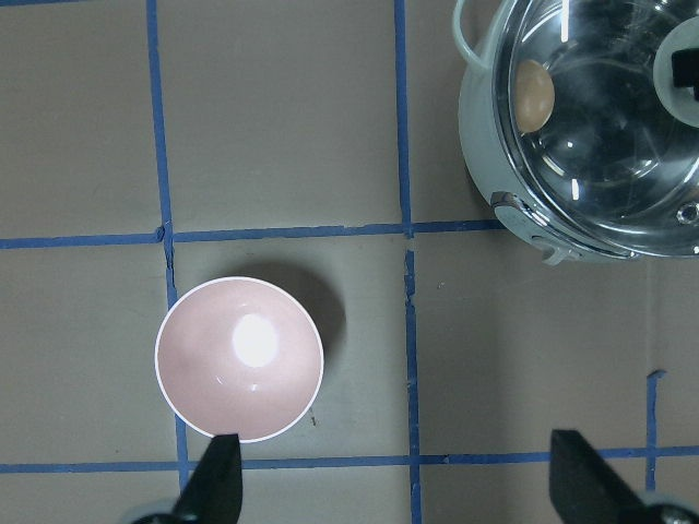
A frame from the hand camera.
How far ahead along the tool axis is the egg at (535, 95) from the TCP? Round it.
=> 0.27 meters
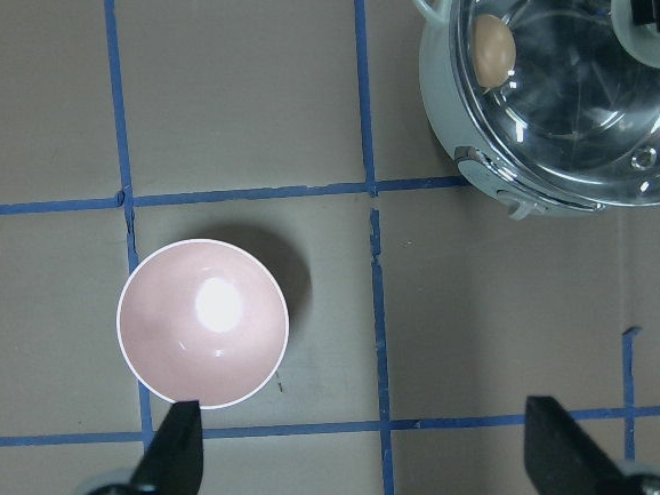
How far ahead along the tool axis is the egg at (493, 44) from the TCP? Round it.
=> 0.29 meters
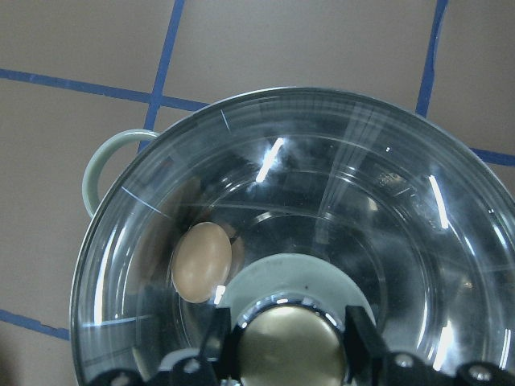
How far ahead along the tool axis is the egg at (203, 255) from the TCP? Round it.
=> 0.11 meters
